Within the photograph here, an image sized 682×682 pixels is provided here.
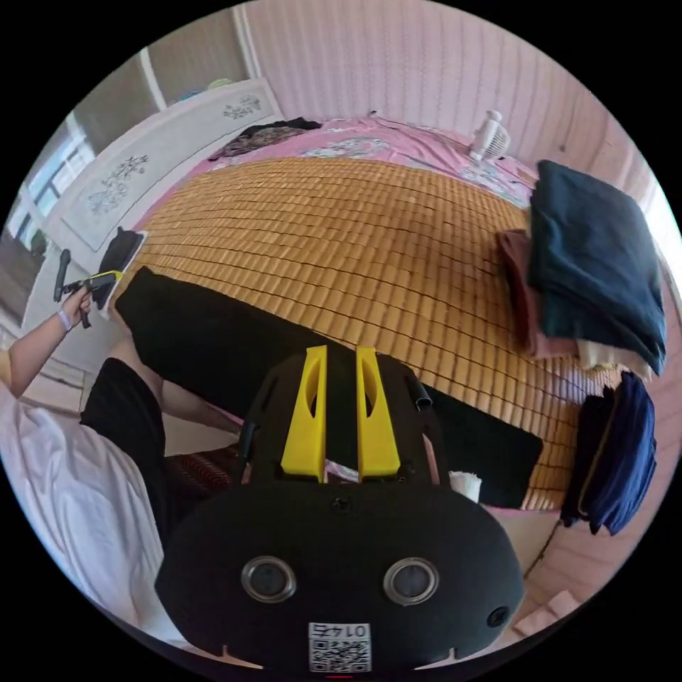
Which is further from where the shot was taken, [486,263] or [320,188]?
[320,188]

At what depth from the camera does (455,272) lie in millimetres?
298

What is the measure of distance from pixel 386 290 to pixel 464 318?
12.9 cm

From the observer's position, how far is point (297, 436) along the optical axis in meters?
0.067

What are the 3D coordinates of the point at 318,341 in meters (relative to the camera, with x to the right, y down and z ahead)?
(-0.032, -0.010, 0.272)

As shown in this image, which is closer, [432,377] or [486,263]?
[432,377]

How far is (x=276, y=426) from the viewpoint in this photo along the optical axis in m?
0.070

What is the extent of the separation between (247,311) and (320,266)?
0.143 meters

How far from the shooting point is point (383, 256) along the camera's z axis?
0.316m

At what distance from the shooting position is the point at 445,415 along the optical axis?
0.227 m

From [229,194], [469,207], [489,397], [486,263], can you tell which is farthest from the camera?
[229,194]

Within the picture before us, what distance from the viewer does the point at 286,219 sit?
380 mm

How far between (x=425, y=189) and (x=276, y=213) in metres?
0.388

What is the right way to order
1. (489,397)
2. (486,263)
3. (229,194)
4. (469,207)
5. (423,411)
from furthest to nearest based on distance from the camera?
(229,194), (469,207), (486,263), (489,397), (423,411)

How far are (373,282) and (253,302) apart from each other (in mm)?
197

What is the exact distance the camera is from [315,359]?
102mm

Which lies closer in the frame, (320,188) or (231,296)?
(231,296)

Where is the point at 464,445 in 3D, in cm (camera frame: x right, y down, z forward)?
(15.8, 12.6, 21.1)

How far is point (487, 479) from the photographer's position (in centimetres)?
18.9

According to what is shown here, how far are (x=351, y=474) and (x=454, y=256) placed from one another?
39.8 cm

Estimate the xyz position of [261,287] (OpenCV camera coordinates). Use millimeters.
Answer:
(-138, -104, 314)

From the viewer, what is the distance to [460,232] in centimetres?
33.6

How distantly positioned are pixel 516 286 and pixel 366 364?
0.347 metres
